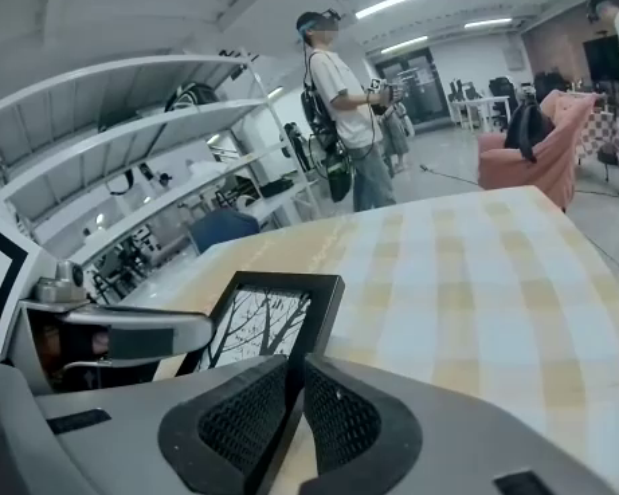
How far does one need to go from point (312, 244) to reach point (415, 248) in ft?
0.548

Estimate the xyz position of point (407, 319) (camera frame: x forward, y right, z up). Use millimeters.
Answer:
(158, 84, -60)

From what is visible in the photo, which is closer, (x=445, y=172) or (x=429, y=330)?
(x=429, y=330)

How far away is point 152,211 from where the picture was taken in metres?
0.805

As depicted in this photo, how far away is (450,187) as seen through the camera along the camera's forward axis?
2069 millimetres

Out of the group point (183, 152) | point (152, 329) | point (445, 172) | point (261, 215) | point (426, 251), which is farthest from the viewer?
point (183, 152)

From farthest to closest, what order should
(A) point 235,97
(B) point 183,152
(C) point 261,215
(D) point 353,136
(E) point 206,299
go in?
(B) point 183,152
(A) point 235,97
(C) point 261,215
(D) point 353,136
(E) point 206,299

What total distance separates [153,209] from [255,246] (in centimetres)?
74.8

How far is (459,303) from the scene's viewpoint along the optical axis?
0.148m

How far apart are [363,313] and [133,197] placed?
7.556 meters

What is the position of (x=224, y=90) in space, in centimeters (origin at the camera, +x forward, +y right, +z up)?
(166.4, -82.2, 161.1)

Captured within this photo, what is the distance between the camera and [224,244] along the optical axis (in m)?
0.564

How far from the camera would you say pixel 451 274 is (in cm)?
17.5

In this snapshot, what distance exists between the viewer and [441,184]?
87.17 inches

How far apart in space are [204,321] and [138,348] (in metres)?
0.052

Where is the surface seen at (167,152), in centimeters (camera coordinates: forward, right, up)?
(140.8, -119.7, 83.6)

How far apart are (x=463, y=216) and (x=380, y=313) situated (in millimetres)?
180

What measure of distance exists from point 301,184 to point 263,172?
478 millimetres

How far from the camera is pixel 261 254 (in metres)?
0.399

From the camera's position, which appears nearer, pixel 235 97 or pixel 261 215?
pixel 261 215

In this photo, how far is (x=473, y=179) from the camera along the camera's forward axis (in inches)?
78.42

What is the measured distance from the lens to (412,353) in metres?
0.133

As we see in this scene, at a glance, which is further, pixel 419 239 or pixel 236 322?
pixel 419 239
